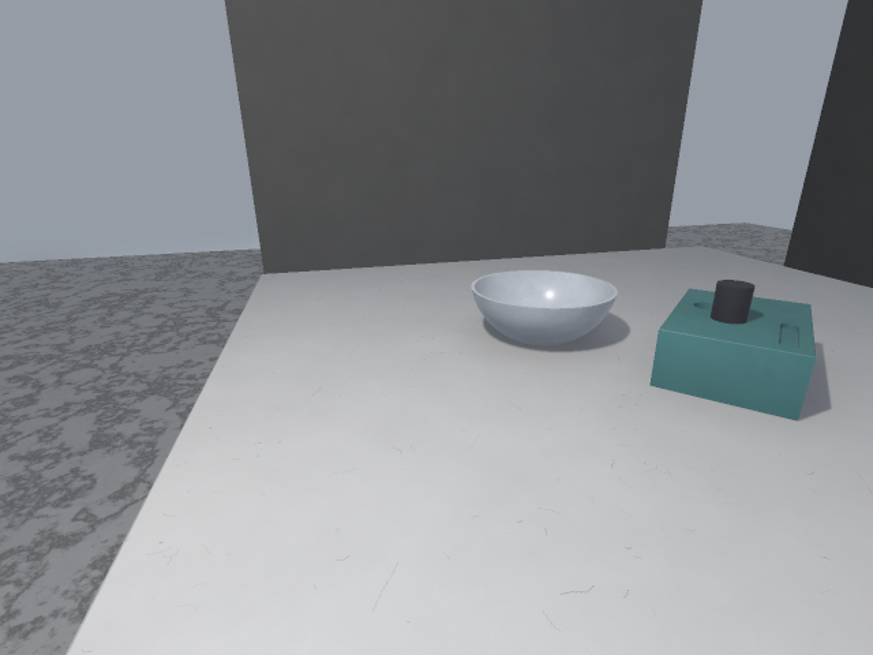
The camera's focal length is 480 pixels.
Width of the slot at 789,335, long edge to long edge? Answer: 10 mm
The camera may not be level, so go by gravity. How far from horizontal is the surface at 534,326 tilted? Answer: 61°
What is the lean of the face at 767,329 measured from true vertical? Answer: 90°
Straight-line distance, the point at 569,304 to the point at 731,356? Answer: 167 mm
